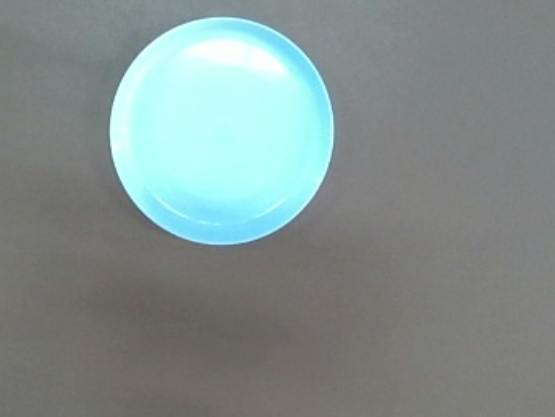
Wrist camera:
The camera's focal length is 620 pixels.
[request] Determine whether the light blue plate is narrower than 82 mm.
[reply] No
